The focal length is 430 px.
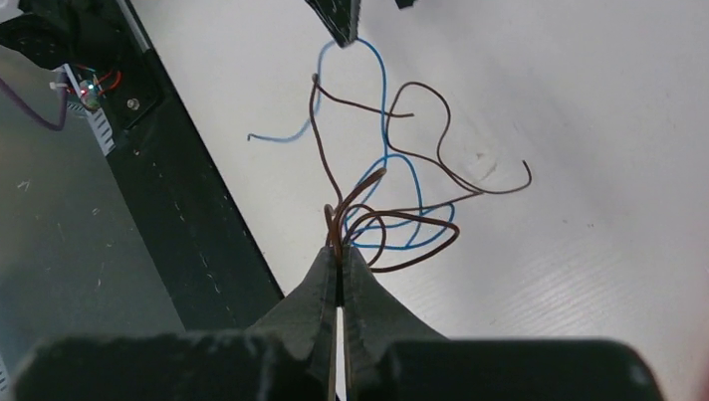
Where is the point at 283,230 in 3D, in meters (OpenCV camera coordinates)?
(-0.073, 0.031, 0.440)

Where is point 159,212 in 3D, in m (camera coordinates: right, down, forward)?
(-0.229, 0.014, 0.497)

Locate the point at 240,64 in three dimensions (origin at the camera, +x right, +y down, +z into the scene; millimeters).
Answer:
(-122, -145, 455)

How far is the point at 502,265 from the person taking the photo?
366 mm

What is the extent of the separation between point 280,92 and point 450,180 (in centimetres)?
19.5

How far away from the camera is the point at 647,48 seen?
0.33 m

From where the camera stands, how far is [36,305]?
578mm

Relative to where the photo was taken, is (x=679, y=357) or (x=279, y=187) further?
(x=279, y=187)

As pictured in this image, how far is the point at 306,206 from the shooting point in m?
0.43

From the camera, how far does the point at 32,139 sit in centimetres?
57.6

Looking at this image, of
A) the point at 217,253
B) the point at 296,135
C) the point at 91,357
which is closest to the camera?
the point at 91,357

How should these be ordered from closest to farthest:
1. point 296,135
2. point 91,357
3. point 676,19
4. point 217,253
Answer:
1. point 91,357
2. point 676,19
3. point 296,135
4. point 217,253

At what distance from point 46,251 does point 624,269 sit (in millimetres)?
671

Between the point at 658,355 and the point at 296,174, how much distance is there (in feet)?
1.12

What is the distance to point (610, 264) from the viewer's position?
33.9 cm

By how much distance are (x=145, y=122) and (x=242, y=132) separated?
0.455ft

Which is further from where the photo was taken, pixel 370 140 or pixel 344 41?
pixel 370 140

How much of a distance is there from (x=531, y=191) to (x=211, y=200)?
325mm

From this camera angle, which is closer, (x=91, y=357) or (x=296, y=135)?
(x=91, y=357)

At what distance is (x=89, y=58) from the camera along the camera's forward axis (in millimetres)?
475

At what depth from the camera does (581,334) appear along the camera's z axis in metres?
0.35

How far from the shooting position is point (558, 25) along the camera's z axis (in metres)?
0.35
